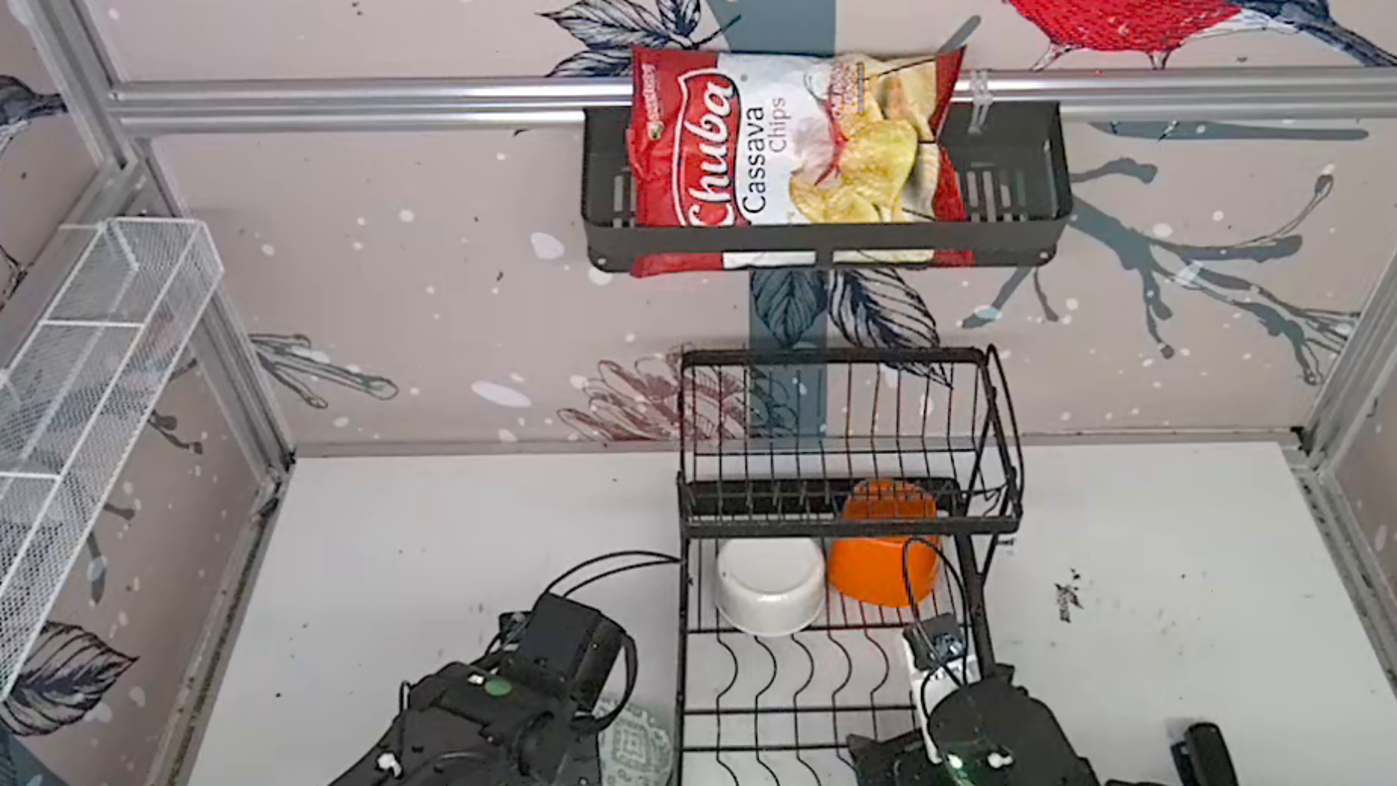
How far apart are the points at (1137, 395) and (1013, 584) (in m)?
0.277
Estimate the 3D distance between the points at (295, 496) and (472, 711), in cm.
70.8
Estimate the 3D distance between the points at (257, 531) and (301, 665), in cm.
23.9
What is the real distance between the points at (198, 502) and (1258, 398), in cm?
115.3
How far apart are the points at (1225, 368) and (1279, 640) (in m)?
0.320
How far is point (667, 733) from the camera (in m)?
0.907
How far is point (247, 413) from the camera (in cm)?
120.5
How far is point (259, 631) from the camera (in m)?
1.089
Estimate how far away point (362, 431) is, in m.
1.263
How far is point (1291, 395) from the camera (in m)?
1.229
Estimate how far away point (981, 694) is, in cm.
63.9
